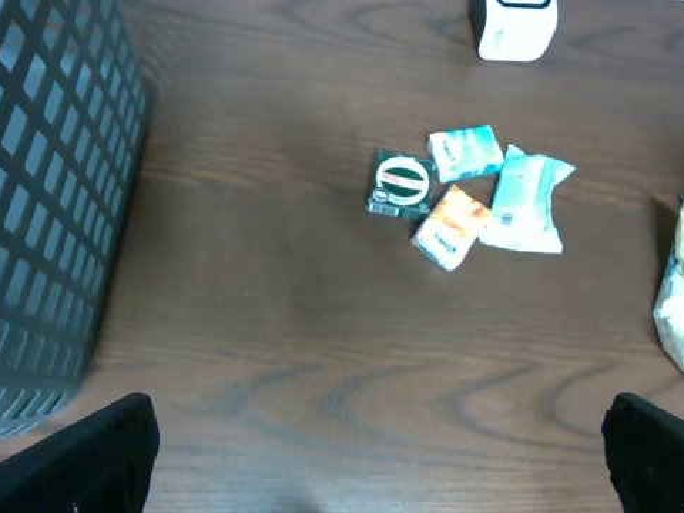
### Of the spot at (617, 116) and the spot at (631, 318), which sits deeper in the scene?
The spot at (617, 116).

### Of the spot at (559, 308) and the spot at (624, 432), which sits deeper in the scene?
The spot at (559, 308).

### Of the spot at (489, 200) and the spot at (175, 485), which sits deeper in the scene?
The spot at (489, 200).

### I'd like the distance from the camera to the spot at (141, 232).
Approximately 46.4 centimeters.

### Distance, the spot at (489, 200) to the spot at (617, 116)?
Approximately 22.6 centimeters.

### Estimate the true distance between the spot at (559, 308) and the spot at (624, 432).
Approximately 41.9 centimeters.

